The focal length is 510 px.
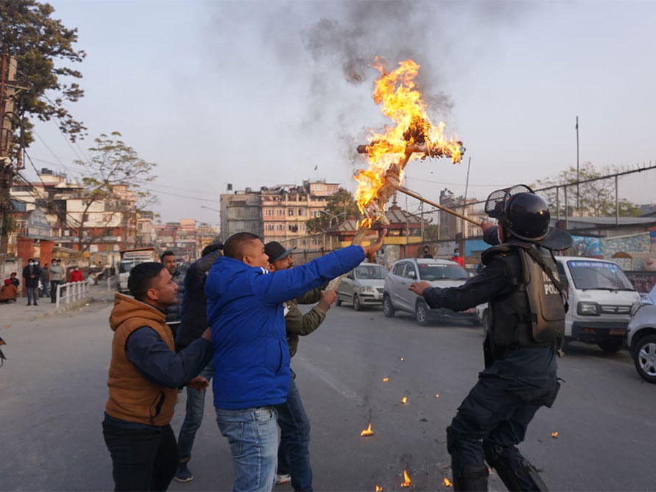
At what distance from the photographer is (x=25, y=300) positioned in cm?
2386

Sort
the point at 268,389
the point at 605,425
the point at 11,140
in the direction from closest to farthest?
the point at 268,389 → the point at 605,425 → the point at 11,140

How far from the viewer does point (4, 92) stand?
2110 centimetres

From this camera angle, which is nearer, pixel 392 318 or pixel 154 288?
pixel 154 288

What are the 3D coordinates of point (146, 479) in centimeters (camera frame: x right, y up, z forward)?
(-99, -128, 286)

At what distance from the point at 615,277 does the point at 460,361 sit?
380 centimetres

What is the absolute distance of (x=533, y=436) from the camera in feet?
16.3

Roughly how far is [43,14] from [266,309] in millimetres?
27405

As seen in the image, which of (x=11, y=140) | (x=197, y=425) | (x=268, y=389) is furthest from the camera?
(x=11, y=140)

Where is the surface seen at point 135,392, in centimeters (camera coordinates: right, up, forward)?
(-103, -79, 280)

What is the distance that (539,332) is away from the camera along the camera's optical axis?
300 centimetres

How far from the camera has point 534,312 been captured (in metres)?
3.00

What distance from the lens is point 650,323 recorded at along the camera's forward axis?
23.2 feet

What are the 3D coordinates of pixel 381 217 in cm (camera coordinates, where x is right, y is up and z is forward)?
(37, 19, 348)

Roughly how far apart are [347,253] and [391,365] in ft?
20.2

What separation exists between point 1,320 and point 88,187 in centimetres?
2378

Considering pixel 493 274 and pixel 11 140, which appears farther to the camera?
pixel 11 140

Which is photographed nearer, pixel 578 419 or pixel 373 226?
pixel 373 226

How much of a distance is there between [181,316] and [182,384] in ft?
5.28

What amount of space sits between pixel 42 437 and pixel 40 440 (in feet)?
0.30

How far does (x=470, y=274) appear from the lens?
54.4ft

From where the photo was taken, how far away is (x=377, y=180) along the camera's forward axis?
414 centimetres

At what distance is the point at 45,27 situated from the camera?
24361mm
